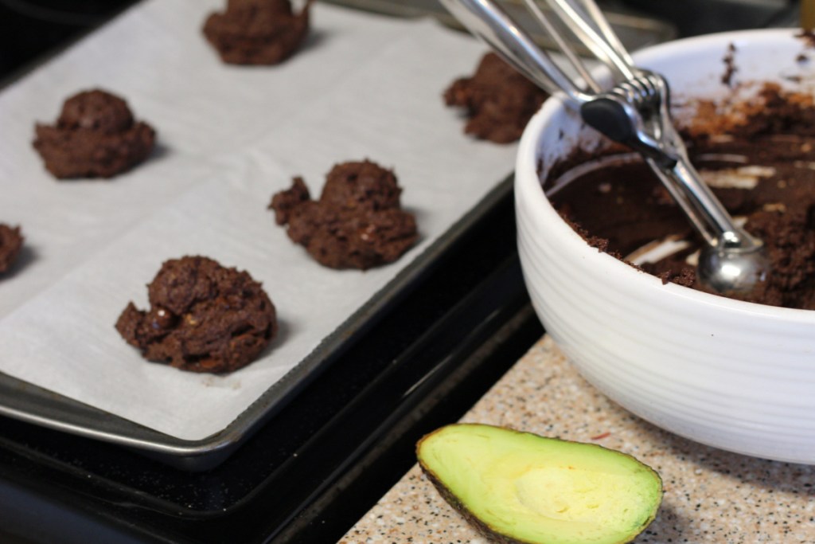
Q1. I'd like to know the width of the chocolate cookie dough ball located at (200, 317).
A1. The width across the chocolate cookie dough ball located at (200, 317) works out to 2.3 inches.

Q2. Could you estimate how far the chocolate cookie dough ball located at (200, 317) is from the camera?
A2. In camera coordinates, the chocolate cookie dough ball located at (200, 317) has a depth of 22.5 inches.

